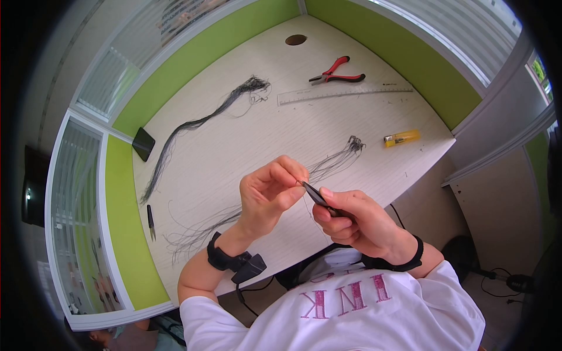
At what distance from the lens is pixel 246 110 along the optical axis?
37.8 cm

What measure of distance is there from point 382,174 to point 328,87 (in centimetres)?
20.6

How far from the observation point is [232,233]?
0.237 meters

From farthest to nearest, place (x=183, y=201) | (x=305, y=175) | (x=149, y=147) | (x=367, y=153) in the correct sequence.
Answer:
1. (x=149, y=147)
2. (x=183, y=201)
3. (x=367, y=153)
4. (x=305, y=175)

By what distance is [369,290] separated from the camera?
193 mm

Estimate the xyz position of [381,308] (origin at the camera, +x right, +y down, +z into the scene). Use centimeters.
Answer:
(11.6, 17.0, 15.4)

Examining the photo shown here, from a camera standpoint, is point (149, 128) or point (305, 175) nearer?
point (305, 175)

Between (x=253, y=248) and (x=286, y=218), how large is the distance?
3.18 inches

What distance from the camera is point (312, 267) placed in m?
0.408

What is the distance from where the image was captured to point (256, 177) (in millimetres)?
207

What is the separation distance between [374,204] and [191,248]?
36.7cm

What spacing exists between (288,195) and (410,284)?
240 millimetres

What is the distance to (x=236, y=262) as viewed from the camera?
25.7cm

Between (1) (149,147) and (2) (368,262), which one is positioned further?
(1) (149,147)

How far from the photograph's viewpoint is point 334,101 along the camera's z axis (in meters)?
0.335

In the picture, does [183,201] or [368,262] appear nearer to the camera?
[368,262]

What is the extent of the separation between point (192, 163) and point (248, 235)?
0.259 meters

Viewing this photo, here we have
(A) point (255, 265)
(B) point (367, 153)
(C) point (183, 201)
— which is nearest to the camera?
(A) point (255, 265)

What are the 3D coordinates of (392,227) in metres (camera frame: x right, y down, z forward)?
(0.116, 0.062, 0.171)

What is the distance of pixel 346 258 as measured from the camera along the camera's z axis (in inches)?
14.56

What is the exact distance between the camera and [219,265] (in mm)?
242

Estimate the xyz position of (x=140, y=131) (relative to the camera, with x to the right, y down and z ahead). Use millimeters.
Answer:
(-543, -149, 475)

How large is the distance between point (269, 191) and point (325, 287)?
0.577ft
